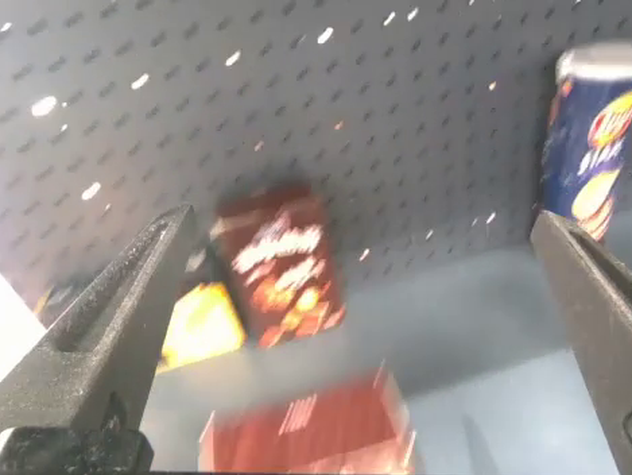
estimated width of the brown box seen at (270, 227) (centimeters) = 8.7
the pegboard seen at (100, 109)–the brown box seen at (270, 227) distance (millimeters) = 151
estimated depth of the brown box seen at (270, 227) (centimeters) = 36.0
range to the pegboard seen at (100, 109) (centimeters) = 32.6
